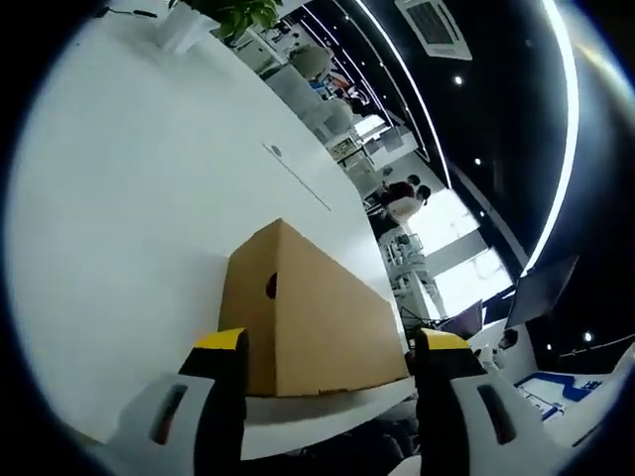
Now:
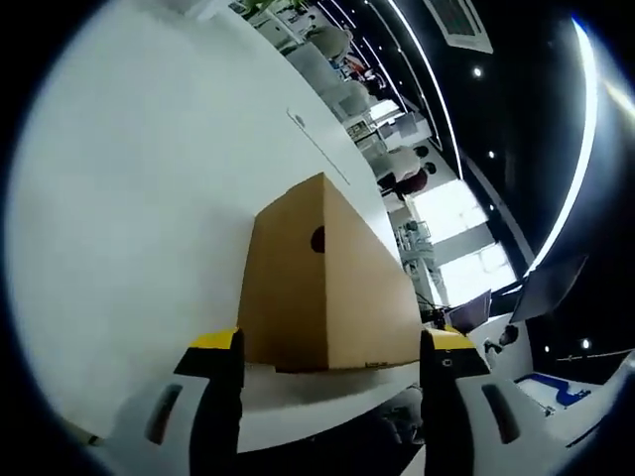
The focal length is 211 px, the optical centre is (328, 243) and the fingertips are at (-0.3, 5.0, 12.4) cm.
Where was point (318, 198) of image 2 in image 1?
[274, 246]
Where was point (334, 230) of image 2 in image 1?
[288, 275]
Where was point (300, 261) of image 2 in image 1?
[256, 305]
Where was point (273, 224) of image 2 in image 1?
[240, 268]
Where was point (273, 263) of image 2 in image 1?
[239, 304]
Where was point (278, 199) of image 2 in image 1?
[245, 244]
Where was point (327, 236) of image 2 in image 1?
[280, 282]
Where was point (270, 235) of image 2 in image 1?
[237, 279]
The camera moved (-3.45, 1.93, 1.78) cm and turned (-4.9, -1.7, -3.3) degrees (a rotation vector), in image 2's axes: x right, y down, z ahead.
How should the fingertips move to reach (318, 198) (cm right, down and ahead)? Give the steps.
Match in image 1: (274, 246)
Lens distortion: small
Corrected for the turn = (274, 246) rotated by (4.9, 1.7, 3.3) degrees = (281, 225)
Disparity in x = 281 - 318 = -37 px
Pixels from centre = 281 - 328 = -47 px
Depth = (focal length · move right - pixels from centre · move ahead) / disparity = (211 · (-3.45) - (-47) · 1.78) / (-37) = (-727.95 - (-83.66)) / (-37) = -644.29 / (-37) = 17.4 cm
Right of the camera = (x - centre x) · depth / focal length = (318 - 328) · 17.4 / 211 = -0.8 cm
Down from the camera = (y - centre y) · depth / focal length = (198 - 243) · 17.4 / 211 = -3.7 cm
From the fingertips = (right, down, depth) - fingertips = (-0.8, -3.7, 17.4) - (-0.3, 5.0, 12.4) = (-0.5, -8.7, 5.0) cm
If I closed now, would that point be between the fingertips? no
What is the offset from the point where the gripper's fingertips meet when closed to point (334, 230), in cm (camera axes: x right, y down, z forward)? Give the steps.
Match in image 1: (288, 275)
Lens distortion: small
Corrected for the turn = (288, 275) rotated by (4.9, 1.7, 3.3) degrees = (294, 254)
Disparity in x = 294 - 334 = -40 px
Pixels from centre = 294 - 328 = -34 px
Depth = (focal length · move right - pixels from centre · move ahead) / disparity = (211 · (-3.45) - (-34) · 1.78) / (-40) = (-727.95 - (-60.52)) / (-40) = -667.43 / (-40) = 16.7 cm
Right of the camera = (x - centre x) · depth / focal length = (334 - 328) · 16.7 / 211 = 0.5 cm
Down from the camera = (y - centre y) · depth / focal length = (230 - 243) · 16.7 / 211 = -1.0 cm
From the fingertips = (right, down, depth) - fingertips = (0.5, -1.0, 16.7) - (-0.3, 5.0, 12.4) = (0.8, -6.0, 4.3) cm
If I closed now, would that point be between the fingertips? no
